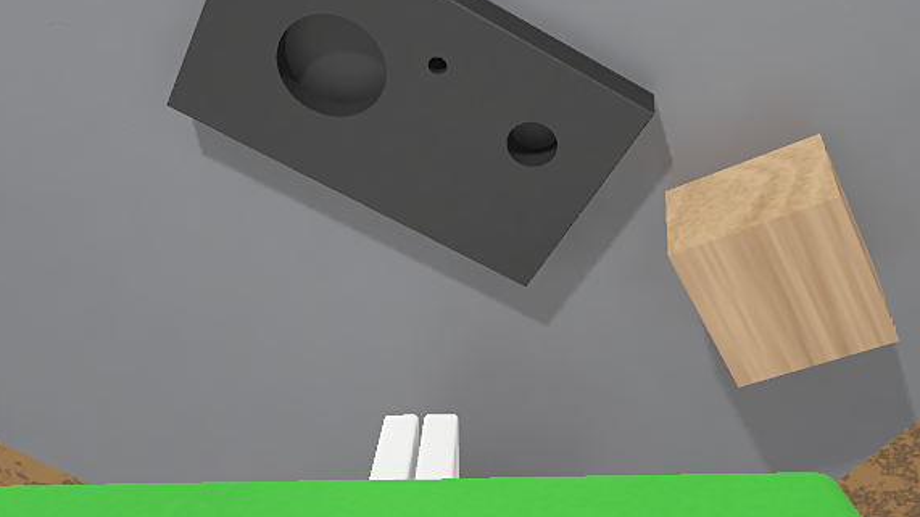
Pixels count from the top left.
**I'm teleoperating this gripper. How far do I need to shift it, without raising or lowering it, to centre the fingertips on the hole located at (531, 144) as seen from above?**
3.2 centimeters.

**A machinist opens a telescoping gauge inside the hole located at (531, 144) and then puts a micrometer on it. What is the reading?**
1.5 centimeters.

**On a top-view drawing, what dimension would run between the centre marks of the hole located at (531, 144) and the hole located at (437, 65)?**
3.6 centimeters.

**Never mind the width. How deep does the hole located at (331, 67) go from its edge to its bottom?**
0.8 centimeters.

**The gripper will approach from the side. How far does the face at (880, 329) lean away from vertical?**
90°.

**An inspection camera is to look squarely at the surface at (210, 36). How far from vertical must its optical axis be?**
0°.

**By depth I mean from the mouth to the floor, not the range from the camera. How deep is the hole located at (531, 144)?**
1.1 centimeters.

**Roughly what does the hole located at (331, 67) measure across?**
3.2 centimeters.

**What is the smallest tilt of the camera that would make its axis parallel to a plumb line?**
38°.

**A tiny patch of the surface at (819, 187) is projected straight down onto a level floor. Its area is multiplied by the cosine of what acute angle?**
90°.

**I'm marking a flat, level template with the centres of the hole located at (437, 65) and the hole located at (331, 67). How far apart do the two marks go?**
3.1 centimeters.

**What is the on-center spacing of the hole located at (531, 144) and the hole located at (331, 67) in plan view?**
6.1 centimeters.

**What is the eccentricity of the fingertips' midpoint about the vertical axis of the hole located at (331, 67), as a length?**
5.6 centimeters.

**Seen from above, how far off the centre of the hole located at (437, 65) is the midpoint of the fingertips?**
2.6 centimeters.

